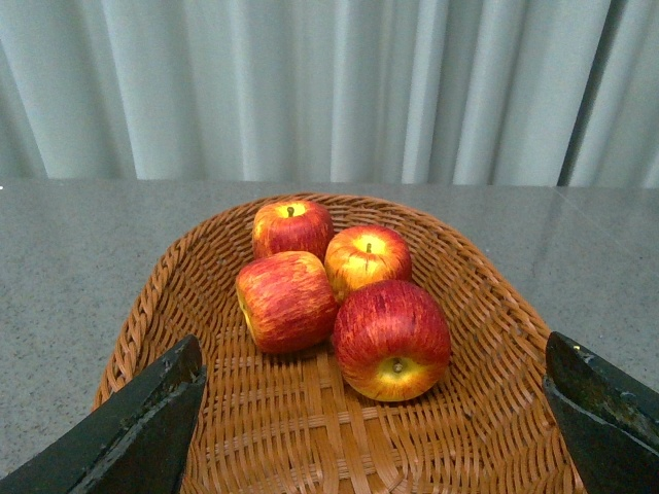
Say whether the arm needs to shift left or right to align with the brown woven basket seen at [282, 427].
left
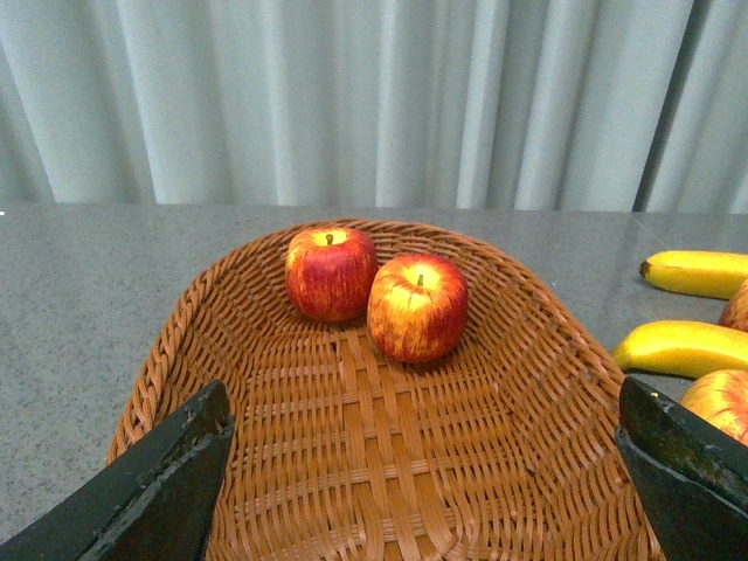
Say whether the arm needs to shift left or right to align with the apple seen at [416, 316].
right
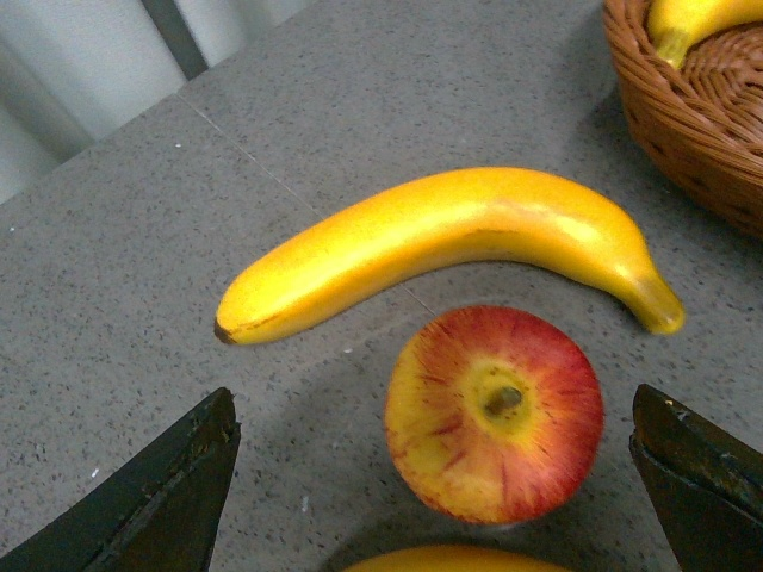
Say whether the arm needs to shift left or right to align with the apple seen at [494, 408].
right
